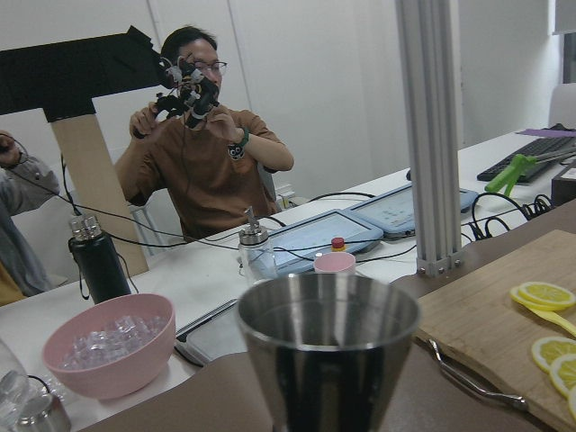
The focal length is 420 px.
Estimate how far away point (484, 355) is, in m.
0.42
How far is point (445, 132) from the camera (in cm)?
54.7
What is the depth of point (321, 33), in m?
2.61
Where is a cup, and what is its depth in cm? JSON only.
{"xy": [322, 377], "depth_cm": 19.2}
